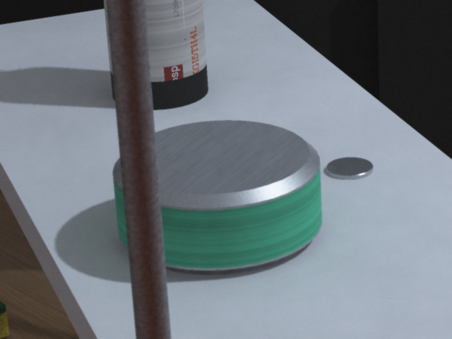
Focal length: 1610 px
The distance from the camera to the can at (232, 195) is 62.3 cm.
Point (188, 94) sits 80.7 cm from the camera.
The can at (232, 195) and the coin at (349, 168) sit about 11.2 cm from each other.
